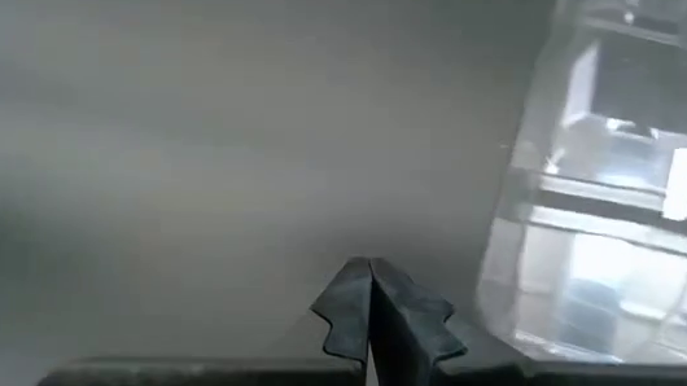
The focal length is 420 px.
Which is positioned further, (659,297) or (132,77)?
(132,77)

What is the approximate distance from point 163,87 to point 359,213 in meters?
0.151

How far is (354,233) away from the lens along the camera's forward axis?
0.822 ft

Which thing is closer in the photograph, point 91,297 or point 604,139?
point 604,139

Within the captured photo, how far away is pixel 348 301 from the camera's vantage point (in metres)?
0.077

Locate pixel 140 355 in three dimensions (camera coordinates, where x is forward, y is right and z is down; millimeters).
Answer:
(259, -130, 104)

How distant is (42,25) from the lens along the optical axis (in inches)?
11.04

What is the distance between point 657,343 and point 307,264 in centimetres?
19.5

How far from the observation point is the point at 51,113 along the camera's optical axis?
0.276 meters

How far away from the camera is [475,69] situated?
0.818ft

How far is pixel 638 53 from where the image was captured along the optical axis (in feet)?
0.790

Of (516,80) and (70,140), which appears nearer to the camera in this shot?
(516,80)

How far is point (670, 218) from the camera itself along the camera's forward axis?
0.761 ft

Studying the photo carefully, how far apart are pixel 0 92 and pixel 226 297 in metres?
0.215

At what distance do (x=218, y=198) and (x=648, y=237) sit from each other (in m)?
0.247

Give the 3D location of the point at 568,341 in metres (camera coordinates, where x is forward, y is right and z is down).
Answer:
(0.234, 0.124, 0.082)

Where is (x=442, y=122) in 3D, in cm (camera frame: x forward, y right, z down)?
(24.9, 5.8, -4.1)

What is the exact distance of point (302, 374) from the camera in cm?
3.4

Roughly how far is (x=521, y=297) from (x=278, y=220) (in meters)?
0.147

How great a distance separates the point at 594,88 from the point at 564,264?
0.101m

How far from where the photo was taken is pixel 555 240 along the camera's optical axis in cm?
23.8
